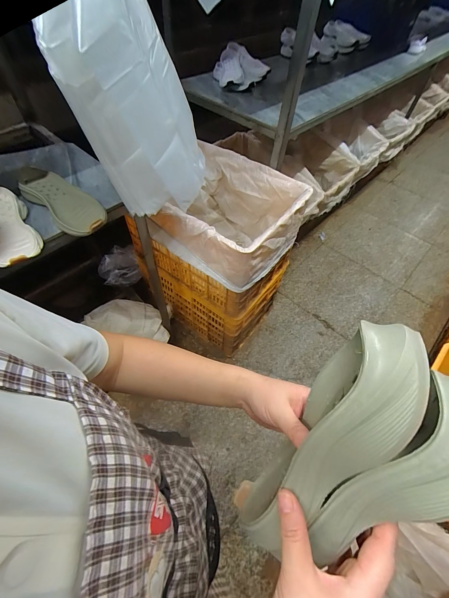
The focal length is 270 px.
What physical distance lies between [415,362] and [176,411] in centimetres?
133.2

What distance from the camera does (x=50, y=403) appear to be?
202mm

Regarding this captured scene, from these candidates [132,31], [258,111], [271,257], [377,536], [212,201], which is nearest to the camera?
[377,536]

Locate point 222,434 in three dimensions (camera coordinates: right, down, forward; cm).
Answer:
(-1.1, 63.8, 128.7)

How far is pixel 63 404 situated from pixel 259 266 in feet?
2.776

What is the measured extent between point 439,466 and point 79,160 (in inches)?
42.79

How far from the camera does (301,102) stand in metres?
1.406

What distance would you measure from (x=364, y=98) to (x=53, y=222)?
157.8cm

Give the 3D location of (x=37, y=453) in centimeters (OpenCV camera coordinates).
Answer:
(-12.2, 10.1, 17.8)

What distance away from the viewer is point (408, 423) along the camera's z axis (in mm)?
165

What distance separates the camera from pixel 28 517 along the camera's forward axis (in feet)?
0.527

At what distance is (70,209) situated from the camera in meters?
0.691

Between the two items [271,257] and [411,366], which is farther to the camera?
[271,257]

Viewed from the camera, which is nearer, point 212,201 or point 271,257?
point 271,257

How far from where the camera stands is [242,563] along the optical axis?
1020 millimetres

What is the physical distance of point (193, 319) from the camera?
5.034 feet

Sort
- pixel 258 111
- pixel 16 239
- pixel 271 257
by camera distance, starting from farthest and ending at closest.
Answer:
pixel 258 111, pixel 271 257, pixel 16 239

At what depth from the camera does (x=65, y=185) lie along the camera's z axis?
0.735 meters

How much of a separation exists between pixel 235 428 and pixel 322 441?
47.92 inches

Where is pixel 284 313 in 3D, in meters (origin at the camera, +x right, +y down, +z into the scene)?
(0.381, 0.094, 1.724)

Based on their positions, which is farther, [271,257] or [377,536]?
[271,257]

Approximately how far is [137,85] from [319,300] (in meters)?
1.545

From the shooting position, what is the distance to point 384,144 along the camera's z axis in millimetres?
2004
